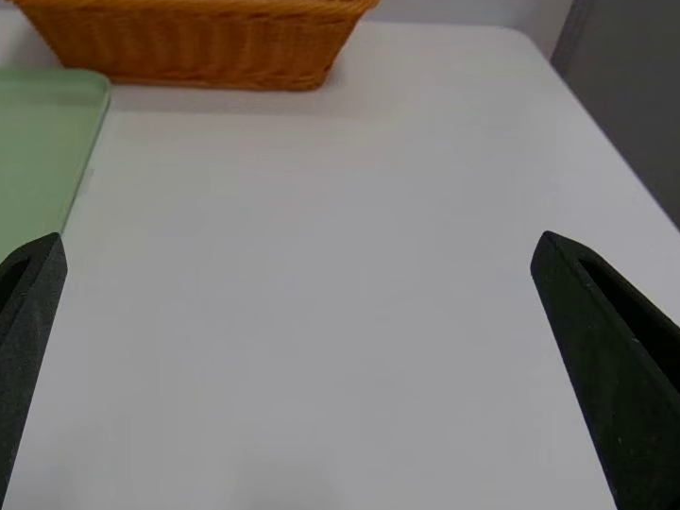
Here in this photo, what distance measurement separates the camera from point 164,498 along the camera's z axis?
9.57 inches

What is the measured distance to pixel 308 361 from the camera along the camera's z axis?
310mm

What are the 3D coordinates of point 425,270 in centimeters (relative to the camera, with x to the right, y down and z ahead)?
(4.8, 1.0, 37.3)

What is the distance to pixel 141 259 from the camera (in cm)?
34.8

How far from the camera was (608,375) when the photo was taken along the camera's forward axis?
0.323ft

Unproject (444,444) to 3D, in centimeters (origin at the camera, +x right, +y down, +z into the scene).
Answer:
(4.6, 8.6, 28.5)

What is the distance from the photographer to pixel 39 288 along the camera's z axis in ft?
0.321

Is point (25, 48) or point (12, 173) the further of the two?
point (25, 48)

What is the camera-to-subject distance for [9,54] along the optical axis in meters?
0.520

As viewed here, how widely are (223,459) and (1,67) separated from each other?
15.73 inches

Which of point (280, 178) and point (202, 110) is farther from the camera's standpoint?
point (202, 110)

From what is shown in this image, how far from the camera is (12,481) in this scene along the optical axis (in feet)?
0.778

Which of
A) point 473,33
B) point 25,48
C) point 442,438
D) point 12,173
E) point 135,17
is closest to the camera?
point 442,438

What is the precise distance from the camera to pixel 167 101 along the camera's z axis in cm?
48.9

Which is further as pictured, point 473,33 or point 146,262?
point 473,33

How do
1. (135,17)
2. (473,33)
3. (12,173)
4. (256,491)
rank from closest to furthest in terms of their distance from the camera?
(256,491)
(12,173)
(135,17)
(473,33)

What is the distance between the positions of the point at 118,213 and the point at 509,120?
32.4 centimetres

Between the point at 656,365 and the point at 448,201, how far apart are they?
345mm

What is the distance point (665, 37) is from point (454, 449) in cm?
69.1

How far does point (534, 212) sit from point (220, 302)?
224 millimetres

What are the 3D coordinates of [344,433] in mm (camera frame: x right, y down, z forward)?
(1, 82, 281)

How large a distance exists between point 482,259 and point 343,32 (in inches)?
8.35

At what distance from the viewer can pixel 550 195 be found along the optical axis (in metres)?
0.449
